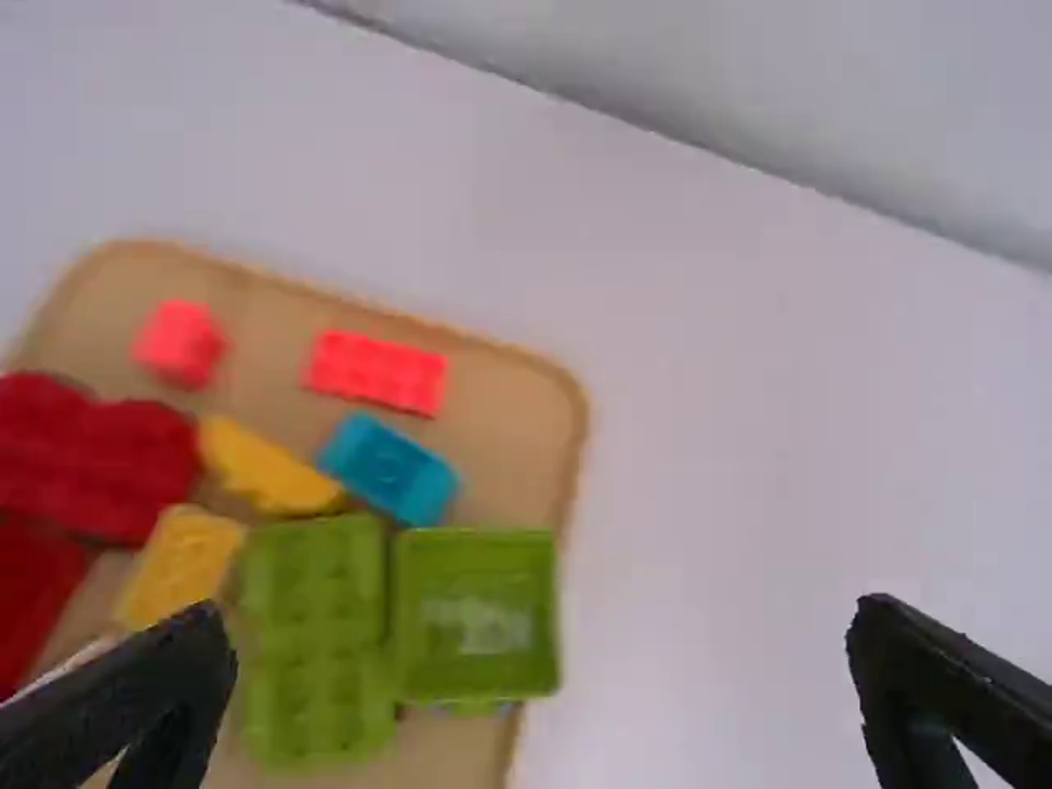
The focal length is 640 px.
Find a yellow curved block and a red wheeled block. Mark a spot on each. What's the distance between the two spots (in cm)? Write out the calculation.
Yellow curved block: at (253, 467), depth ≈ 28.4 cm
Red wheeled block: at (181, 346), depth ≈ 30.3 cm
Offset in the image plane ≈ 7.1 cm
Depth offset = 30.3 − 28.4 = 1.9 cm
Straight-line distance = √(offset in the image plane² + depth offset²) = √(7.1² + 1.9²) = 7.3 cm
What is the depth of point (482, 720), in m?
0.285
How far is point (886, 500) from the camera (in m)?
0.354
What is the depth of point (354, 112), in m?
0.395
